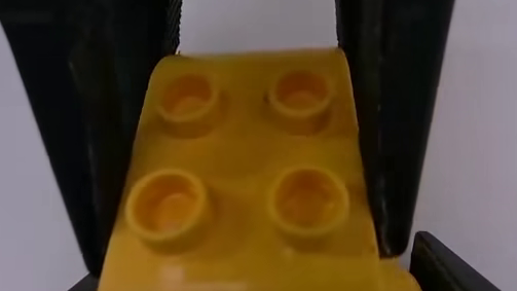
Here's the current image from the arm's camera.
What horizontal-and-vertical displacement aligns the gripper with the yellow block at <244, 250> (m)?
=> 0.00 left / 0.04 up
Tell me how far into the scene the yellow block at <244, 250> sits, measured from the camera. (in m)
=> 0.05
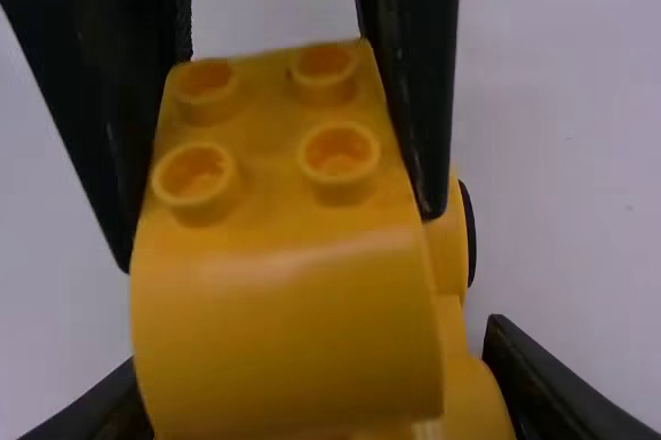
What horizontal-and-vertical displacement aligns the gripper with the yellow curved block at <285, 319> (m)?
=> 0.01 left / 0.04 up
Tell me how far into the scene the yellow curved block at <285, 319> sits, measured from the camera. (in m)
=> 0.05
